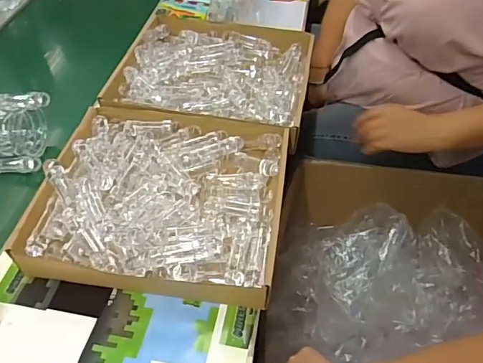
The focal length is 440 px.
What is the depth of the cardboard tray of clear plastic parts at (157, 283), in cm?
58.7
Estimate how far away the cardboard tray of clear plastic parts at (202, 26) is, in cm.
77.3
